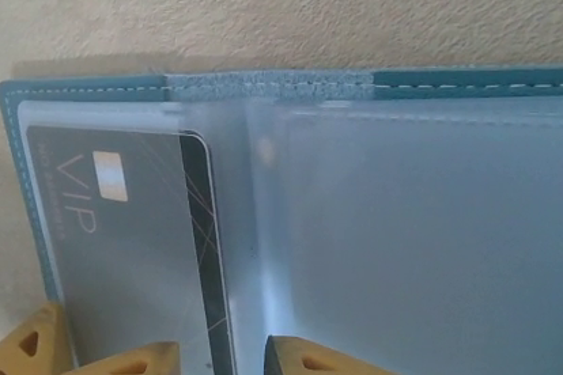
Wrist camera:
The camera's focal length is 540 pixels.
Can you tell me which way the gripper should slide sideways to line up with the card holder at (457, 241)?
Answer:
right
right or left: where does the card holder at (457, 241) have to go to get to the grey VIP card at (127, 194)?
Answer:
left
